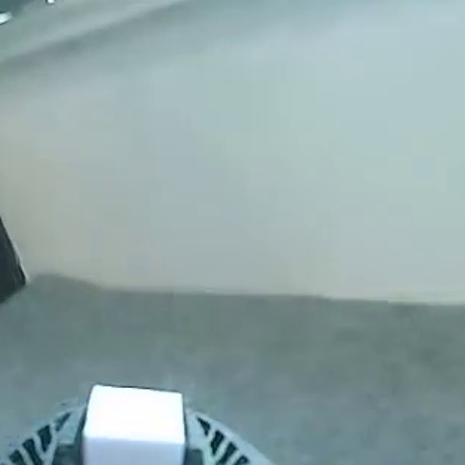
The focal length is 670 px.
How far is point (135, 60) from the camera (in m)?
0.534
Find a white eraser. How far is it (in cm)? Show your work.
Position in the image: (135, 433)
Edge pixels: (83, 432), (184, 441)
Apparent span = √((184 - 83)² + (441 - 432)²) = 101 px
Actual span ≈ 1.7 cm
Depth = focal length · actual span / apparent span = 670 · 1.7 / 101 = 11.3 cm
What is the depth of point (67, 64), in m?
0.585
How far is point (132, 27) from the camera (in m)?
0.518
